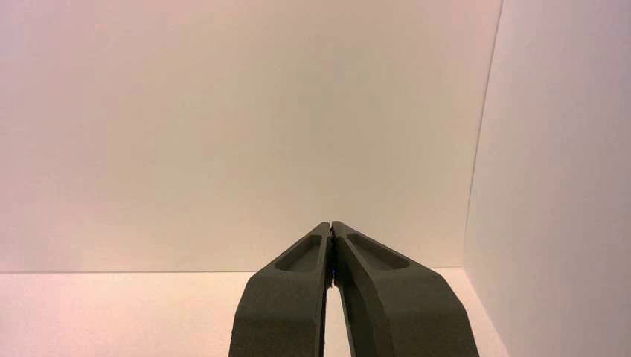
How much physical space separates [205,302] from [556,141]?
22.30 inches

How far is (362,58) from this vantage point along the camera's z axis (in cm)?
46.4

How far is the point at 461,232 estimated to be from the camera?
1.841 feet

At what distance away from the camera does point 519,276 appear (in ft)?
1.421

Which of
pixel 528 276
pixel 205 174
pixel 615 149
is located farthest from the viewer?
pixel 205 174

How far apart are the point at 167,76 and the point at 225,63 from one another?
9.6 centimetres

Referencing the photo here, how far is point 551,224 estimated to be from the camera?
0.378 m

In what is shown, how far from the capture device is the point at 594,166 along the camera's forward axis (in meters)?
0.323

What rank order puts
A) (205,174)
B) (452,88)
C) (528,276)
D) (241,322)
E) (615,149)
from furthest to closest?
(205,174) → (452,88) → (528,276) → (615,149) → (241,322)

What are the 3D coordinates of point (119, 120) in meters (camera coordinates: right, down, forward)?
(-0.318, -0.100, 0.522)

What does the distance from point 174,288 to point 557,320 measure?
58.5cm

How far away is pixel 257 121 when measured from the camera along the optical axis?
1.660 feet

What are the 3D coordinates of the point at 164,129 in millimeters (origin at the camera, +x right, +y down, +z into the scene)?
(-243, -85, 522)

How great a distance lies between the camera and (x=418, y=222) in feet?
1.830

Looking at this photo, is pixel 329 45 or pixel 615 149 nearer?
pixel 615 149

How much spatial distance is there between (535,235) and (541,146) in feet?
0.372

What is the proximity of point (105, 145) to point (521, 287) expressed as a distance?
685 millimetres

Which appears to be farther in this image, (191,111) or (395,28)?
(191,111)

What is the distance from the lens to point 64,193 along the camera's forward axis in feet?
1.914

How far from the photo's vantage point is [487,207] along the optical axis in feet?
1.644

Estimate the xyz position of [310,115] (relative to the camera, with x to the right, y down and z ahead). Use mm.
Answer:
(0, -102, 498)

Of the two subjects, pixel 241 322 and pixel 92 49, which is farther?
pixel 92 49

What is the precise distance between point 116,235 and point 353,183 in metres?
0.466
